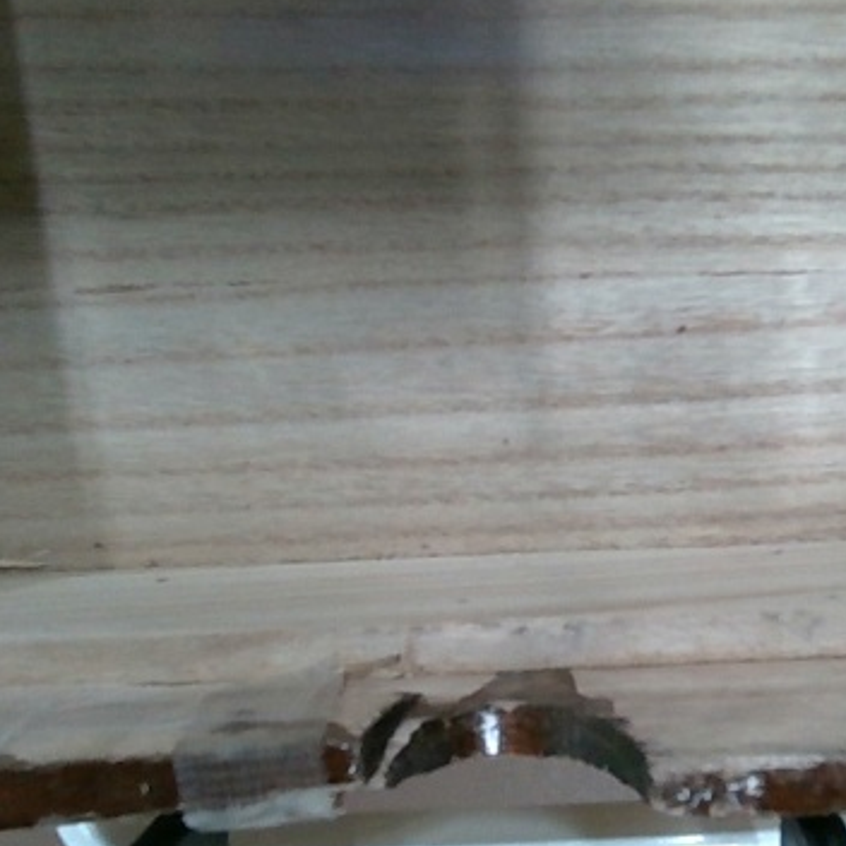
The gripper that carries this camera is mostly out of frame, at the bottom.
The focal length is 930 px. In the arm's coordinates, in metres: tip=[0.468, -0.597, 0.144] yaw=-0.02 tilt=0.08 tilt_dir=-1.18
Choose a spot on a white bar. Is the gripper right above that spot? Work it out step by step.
White bar: pixel (566, 839)
Where the gripper would land: (508, 815)
Gap right in the picture ≈ 0.010 m
Gap up in the picture ≈ -0.003 m
Picture right, in the arm's axes = (cos(yaw), sin(yaw)) = (cos(-0.02), sin(-0.02)) = (1.000, -0.020)
Picture up, in the arm's axes = (-sin(yaw), cos(yaw)) = (0.020, 1.000)
Move = gap right × picture right + gap up × picture up = 0.010 × (1.000, -0.020) + (-0.003) × (0.020, 1.000) = (0.010, -0.003) m
Target = tip + move = (0.468, -0.597) + (0.010, -0.003) = (0.478, -0.600) m
Length of the move = √(0.010² + (-0.003)²) = 0.010 m
Lined up (within 0.02 m)? 0.010 < 0.02, so yes
